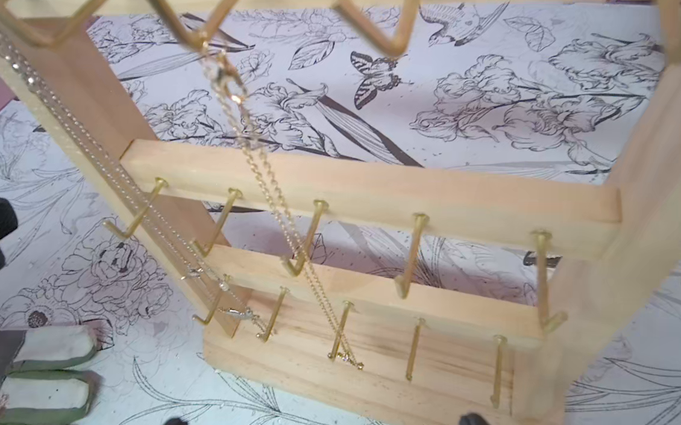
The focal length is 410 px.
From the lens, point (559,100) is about 401 millimeters away.
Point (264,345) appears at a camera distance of 302 millimeters.
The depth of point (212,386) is 305 millimeters.
